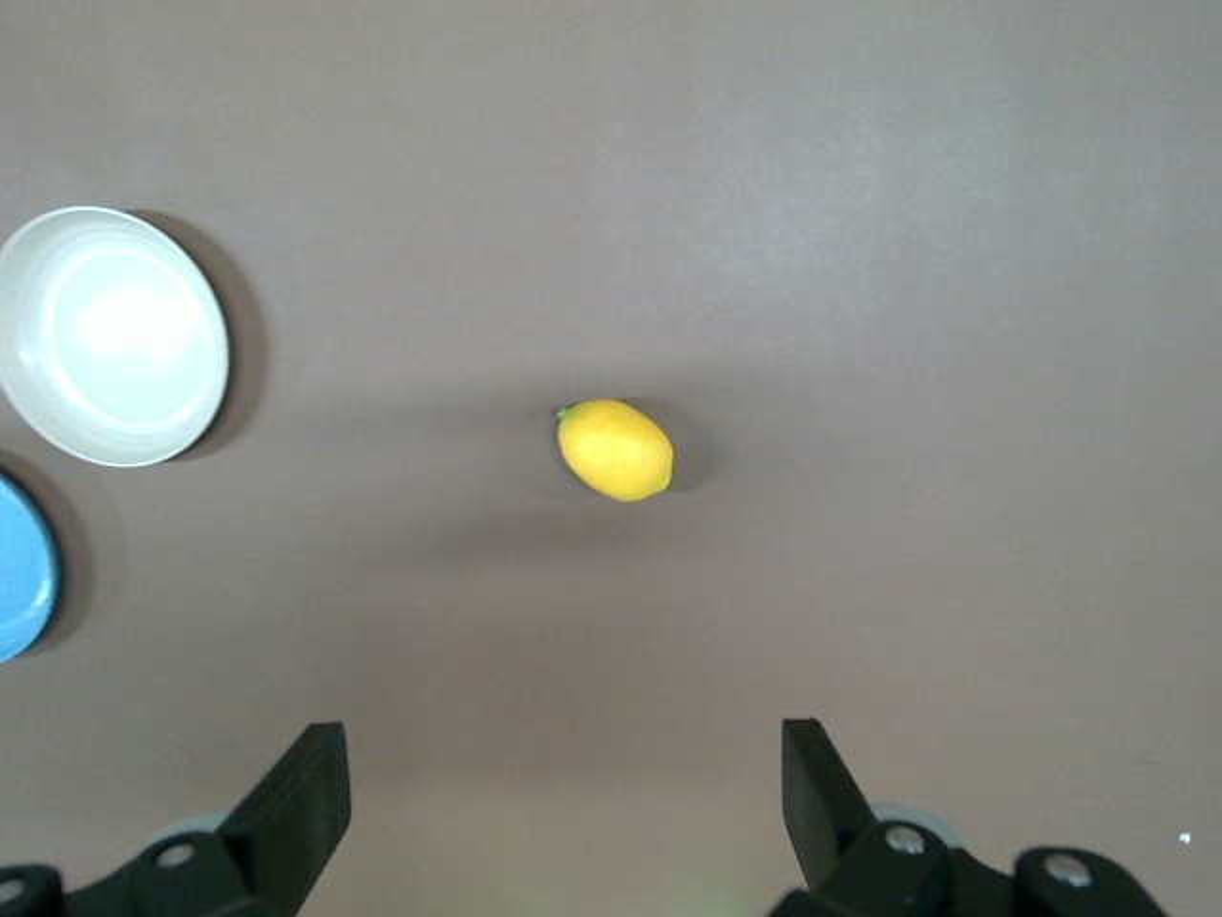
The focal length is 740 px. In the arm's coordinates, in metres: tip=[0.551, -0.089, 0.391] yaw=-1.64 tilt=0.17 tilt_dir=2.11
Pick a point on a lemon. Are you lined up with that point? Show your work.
Lemon: at (613, 447)
Spot straight below the gripper: (666, 437)
Error right in the picture ~ -0.035 m
Error up in the picture ~ -0.003 m
Picture right, in the arm's axes = (cos(yaw), sin(yaw)) = (cos(-1.64), sin(-1.64)) = (-0.069, -0.998)
Picture up, in the arm's axes = (-sin(yaw), cos(yaw)) = (0.998, -0.069)
Move = error right * picture right + error up * picture up = -0.035 * (-0.069, -0.998) + (-0.003) * (0.998, -0.069) = (-0.001, 0.035) m
New position = tip + move = (0.551, -0.089) + (-0.001, 0.035) = (0.550, -0.054) m
Length of the move = sqrt((-0.001)**2 + 0.035**2) = 0.035 m
Lined up (within 0.02 m)? 0.035 >= 0.02, so no
